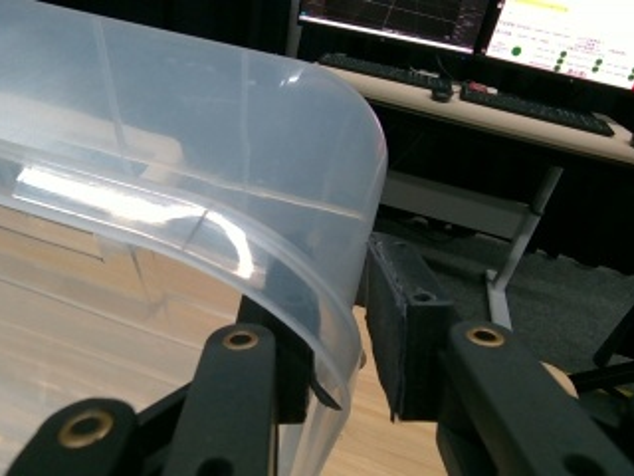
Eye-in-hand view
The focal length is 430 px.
point (470, 68) minus point (480, 131) depth: 0.39 m
point (456, 110) / point (393, 191) distance: 0.60 m
point (78, 284) or point (537, 240) nearer camera: point (78, 284)
